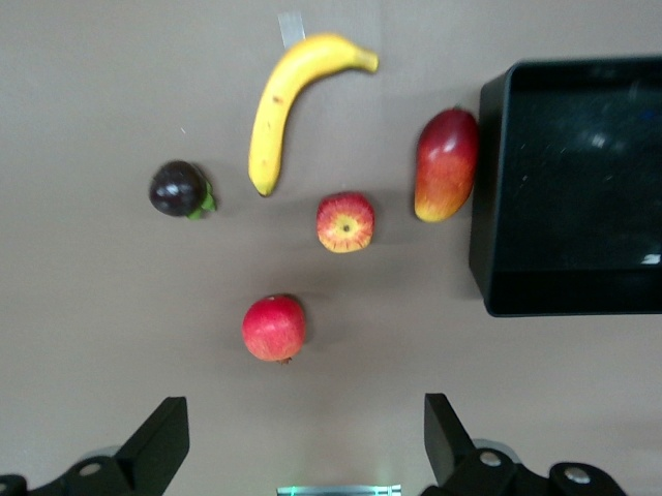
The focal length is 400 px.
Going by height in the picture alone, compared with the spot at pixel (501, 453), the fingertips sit higher.
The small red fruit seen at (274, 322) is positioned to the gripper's left.
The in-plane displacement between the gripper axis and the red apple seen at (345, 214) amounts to 0.022 meters right and 0.079 meters up.
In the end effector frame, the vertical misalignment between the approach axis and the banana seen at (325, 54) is 0.237 meters up.
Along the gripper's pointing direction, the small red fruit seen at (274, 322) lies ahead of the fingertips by 0.297 meters.
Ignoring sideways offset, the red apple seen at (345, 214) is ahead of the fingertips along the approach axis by 0.260 meters.
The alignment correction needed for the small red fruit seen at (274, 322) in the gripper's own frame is 0.059 meters left and 0.045 meters down.
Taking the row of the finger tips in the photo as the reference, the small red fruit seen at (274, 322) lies above it.
